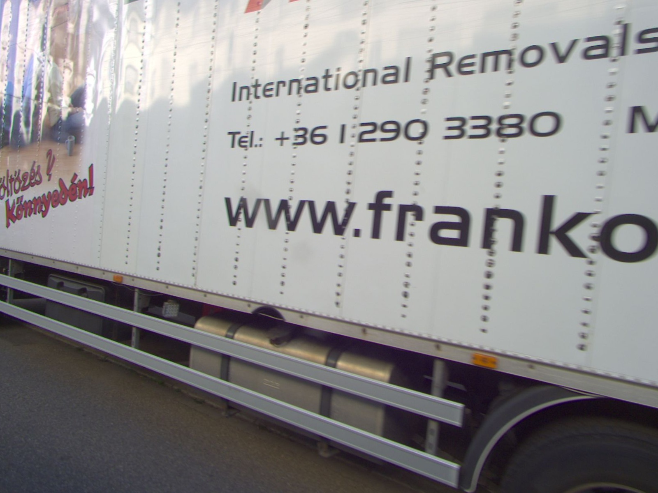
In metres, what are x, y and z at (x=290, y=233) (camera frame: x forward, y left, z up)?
(2.46, 0.23, 0.08)

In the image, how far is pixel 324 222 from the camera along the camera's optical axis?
227 centimetres

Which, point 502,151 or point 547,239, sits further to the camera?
point 502,151

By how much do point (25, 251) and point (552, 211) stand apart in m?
4.72

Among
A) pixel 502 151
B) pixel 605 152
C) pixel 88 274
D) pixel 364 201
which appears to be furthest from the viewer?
pixel 88 274

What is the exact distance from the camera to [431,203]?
204 cm

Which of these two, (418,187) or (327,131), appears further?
(327,131)

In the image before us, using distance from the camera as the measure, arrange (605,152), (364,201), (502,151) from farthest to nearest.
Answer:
(364,201)
(502,151)
(605,152)

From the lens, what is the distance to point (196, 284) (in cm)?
288

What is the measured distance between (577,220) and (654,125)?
43 centimetres

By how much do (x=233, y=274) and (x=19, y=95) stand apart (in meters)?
3.47

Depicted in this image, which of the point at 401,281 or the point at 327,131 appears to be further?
the point at 327,131

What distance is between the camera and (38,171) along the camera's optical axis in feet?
13.6

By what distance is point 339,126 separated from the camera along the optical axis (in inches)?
90.9

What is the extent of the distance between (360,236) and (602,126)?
1.20 m

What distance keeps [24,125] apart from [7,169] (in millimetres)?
522

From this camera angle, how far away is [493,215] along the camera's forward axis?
72.4 inches

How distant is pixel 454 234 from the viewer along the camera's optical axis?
1.97 meters

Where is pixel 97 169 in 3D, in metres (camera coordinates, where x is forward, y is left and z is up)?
(3.57, 1.96, 0.63)

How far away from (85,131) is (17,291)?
189 cm

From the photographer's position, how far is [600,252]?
1596 mm

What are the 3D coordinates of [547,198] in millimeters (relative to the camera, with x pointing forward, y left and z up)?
(1746, -964, 204)

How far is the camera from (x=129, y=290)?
3.62 metres
